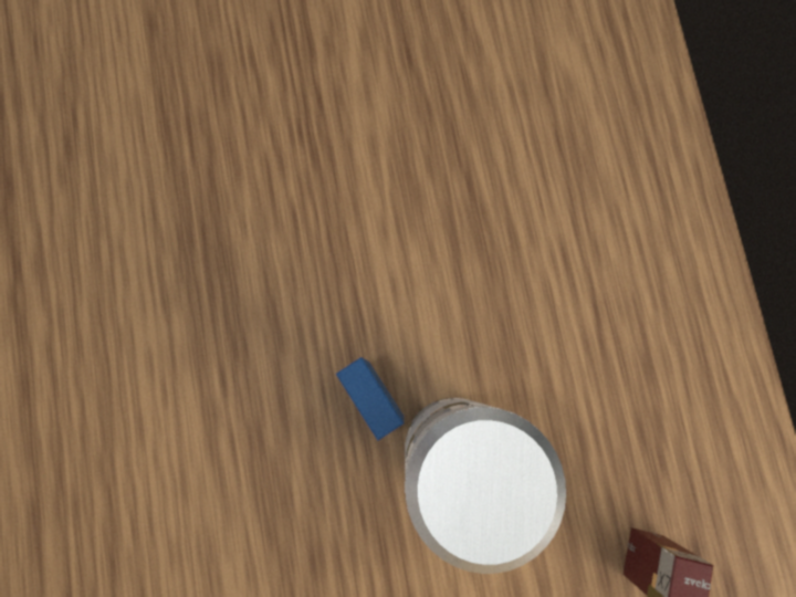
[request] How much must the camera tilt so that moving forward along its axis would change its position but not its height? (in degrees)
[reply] 82°
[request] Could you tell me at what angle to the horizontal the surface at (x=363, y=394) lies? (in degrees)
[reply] 0°
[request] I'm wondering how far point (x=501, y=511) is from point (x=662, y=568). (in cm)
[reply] 13 centimeters
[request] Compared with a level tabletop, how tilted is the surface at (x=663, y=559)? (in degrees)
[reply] 90°
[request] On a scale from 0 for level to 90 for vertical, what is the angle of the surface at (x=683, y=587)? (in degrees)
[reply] 0°
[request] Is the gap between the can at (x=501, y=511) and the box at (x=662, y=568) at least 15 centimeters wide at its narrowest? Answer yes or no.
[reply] no
